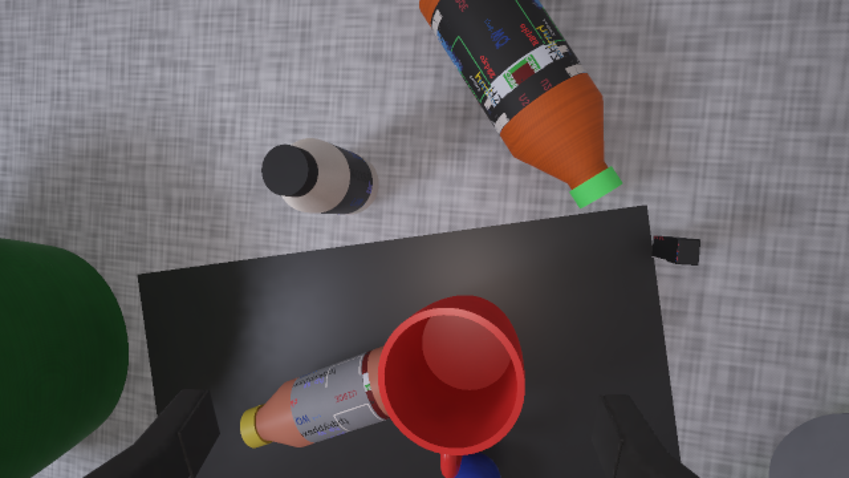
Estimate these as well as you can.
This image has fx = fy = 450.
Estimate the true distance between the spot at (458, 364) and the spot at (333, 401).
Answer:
0.094 metres
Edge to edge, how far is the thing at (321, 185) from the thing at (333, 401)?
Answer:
0.102 metres
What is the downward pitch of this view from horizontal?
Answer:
77 deg
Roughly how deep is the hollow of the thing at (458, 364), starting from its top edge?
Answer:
0.079 metres
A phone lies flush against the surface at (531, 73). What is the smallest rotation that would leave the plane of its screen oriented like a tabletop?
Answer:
1 deg
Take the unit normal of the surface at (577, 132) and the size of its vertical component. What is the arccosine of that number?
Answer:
32 deg
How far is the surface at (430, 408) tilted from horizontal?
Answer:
87 deg
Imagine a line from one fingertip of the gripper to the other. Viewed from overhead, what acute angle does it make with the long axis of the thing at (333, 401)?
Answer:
23 deg
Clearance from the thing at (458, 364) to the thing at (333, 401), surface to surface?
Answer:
0.006 metres
